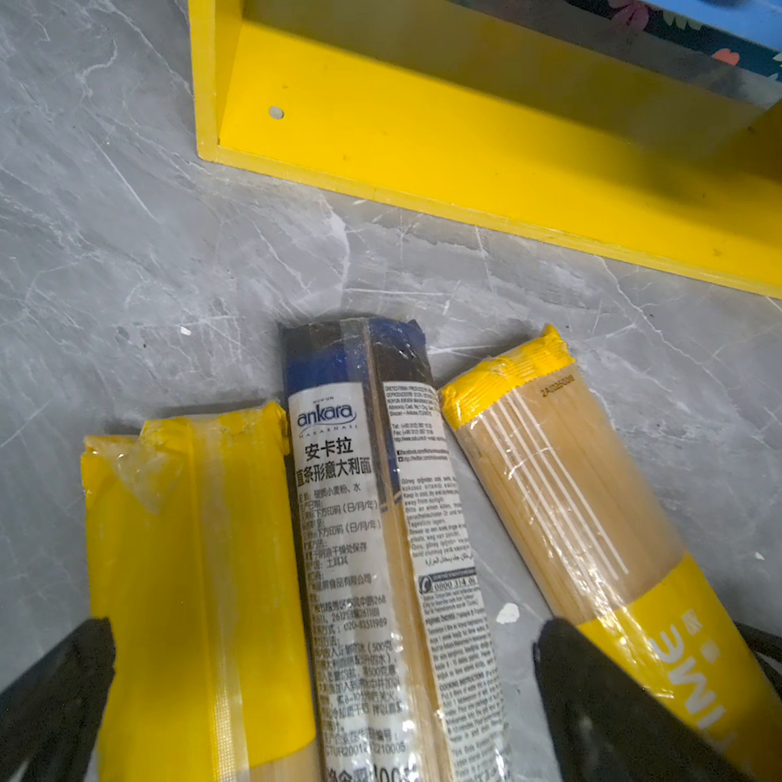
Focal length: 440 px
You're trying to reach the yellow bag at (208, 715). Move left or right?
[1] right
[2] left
2

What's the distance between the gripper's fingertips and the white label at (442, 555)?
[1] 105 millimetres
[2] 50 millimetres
1

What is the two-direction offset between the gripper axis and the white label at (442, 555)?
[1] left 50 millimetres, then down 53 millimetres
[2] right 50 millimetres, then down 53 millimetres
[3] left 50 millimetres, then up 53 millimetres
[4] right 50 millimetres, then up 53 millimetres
2

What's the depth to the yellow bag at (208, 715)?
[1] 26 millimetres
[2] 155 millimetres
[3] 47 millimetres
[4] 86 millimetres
2

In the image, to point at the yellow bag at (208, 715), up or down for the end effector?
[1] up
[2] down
2

